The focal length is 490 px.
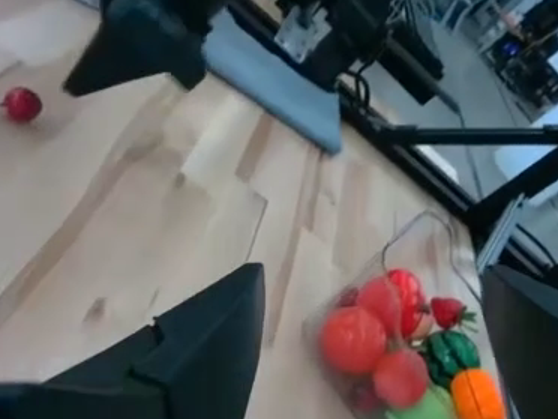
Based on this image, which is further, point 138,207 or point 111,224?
point 138,207

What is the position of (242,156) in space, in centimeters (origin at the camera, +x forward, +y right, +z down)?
(50.7, -3.6, -5.4)

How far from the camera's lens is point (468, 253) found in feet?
2.430

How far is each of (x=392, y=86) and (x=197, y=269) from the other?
70.9cm

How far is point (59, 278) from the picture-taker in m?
0.311

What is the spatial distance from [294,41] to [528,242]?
0.584 m

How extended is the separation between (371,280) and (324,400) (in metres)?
0.108

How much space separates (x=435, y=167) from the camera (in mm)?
800

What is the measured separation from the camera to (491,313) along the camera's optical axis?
0.098m

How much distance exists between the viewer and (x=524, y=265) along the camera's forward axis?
83.7 centimetres

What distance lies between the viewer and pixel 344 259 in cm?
51.7

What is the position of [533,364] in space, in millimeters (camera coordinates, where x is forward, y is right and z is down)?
(80, 44, 27)

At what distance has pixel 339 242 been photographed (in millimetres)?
528

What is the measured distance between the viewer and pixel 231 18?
622 millimetres

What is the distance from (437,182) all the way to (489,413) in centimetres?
46.0

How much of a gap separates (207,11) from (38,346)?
0.222 m

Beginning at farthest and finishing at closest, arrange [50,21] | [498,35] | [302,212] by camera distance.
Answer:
[498,35]
[302,212]
[50,21]

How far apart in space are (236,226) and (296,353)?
0.402 feet

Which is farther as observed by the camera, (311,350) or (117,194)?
(311,350)

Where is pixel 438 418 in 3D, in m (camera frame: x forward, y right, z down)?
(0.382, 0.129, 0.168)

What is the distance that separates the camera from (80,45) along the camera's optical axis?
44.9cm

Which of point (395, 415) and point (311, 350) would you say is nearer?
point (395, 415)

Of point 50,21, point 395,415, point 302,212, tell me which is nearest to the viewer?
point 395,415
